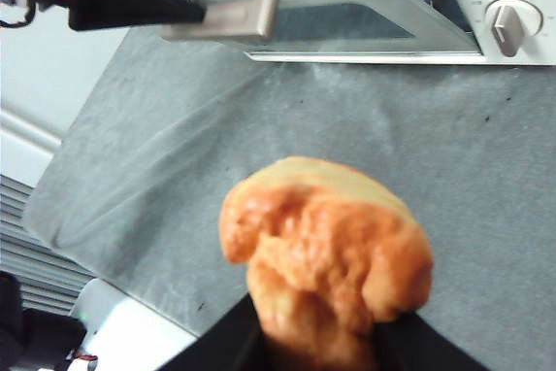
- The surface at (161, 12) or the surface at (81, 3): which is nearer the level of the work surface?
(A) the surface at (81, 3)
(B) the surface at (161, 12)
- (B) the surface at (161, 12)
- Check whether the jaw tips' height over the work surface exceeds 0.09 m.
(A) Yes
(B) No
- (A) Yes
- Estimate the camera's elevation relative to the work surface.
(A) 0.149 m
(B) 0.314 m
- (B) 0.314 m
